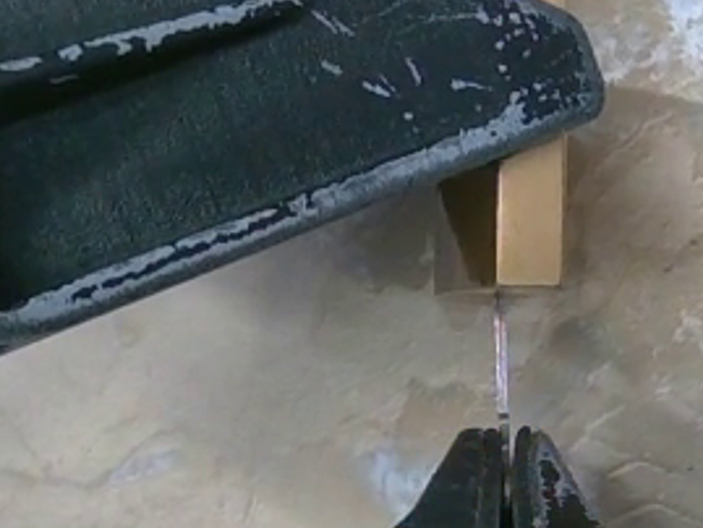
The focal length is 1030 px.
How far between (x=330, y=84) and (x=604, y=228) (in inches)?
2.78

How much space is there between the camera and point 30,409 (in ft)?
0.855

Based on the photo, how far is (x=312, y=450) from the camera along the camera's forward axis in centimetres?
20.0

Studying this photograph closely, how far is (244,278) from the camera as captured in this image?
0.222 m

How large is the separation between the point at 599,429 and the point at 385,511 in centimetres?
4.5

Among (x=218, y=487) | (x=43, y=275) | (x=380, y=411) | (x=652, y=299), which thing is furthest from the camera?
(x=218, y=487)

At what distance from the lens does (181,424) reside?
22.5 centimetres

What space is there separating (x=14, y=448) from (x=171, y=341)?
0.189 ft

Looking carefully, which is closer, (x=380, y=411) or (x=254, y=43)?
(x=254, y=43)

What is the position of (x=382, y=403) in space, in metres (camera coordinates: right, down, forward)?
(0.006, 0.026, 0.192)

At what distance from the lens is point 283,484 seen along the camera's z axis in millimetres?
203

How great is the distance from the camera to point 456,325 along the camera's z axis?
185 millimetres

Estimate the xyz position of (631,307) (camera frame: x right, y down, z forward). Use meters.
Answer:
(0.045, 0.007, 0.163)

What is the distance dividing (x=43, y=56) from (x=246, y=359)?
11.8cm

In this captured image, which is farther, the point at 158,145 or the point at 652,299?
the point at 652,299

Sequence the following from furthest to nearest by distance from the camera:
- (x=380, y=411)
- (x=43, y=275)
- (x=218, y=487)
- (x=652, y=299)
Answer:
(x=218, y=487)
(x=380, y=411)
(x=652, y=299)
(x=43, y=275)

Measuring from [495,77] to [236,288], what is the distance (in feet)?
0.380

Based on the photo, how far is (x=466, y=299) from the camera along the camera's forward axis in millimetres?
185

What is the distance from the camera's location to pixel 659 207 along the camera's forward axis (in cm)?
16.4

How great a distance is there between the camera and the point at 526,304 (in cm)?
17.6

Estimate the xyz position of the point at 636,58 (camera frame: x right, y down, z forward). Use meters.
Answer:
(0.049, -0.035, 0.173)

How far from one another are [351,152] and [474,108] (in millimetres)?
15
